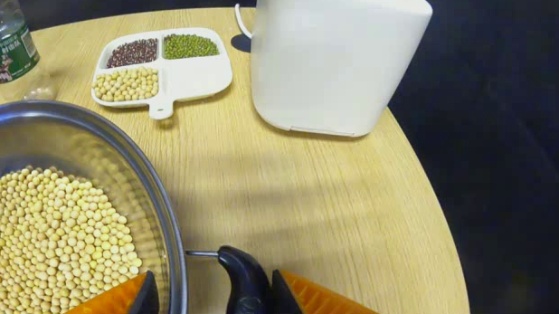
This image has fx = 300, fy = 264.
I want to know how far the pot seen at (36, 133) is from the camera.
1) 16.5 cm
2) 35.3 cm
1

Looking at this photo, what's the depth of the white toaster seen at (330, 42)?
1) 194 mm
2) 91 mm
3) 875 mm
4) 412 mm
1

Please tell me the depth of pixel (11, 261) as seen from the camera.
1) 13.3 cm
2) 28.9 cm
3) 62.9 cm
1

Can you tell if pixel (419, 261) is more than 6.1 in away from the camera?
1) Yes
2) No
1

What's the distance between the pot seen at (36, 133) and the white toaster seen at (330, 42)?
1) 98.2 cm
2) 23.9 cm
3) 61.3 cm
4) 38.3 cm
2

